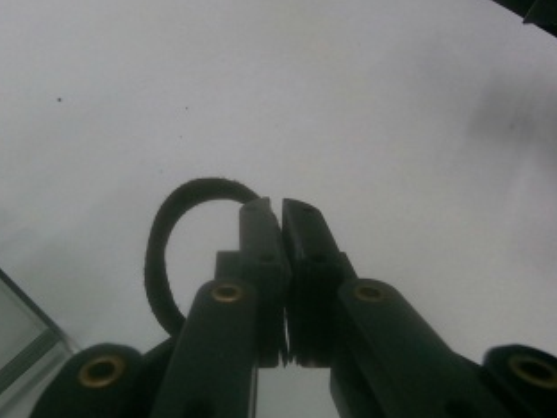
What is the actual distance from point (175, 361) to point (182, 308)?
12.9 centimetres

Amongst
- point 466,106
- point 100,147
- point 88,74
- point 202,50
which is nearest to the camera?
point 100,147

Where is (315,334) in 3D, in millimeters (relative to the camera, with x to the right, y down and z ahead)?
(7, 26, 80)

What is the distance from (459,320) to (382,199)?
0.080 m

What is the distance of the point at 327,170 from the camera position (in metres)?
0.248

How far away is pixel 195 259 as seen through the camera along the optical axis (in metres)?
0.190

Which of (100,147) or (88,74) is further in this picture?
(88,74)

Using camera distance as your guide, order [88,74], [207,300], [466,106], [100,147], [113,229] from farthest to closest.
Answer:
1. [466,106]
2. [88,74]
3. [100,147]
4. [113,229]
5. [207,300]

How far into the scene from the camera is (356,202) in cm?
24.1

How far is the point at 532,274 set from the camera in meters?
0.257

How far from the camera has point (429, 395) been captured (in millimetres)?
51

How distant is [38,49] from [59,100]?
0.046 meters

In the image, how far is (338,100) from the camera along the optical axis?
0.285 metres

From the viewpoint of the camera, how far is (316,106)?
0.275 m

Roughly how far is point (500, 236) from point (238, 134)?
0.181m

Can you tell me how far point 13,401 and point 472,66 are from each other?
0.407 m

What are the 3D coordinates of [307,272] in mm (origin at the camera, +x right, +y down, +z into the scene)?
(6, 13, 80)

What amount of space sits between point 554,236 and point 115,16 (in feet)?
1.108

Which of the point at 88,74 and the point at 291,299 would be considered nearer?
the point at 291,299

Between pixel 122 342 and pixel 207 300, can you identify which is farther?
pixel 122 342

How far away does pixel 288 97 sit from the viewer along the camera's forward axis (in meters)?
0.271

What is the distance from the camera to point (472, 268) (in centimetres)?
24.4

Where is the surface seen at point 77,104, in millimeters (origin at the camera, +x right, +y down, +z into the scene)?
(-117, -61, 214)
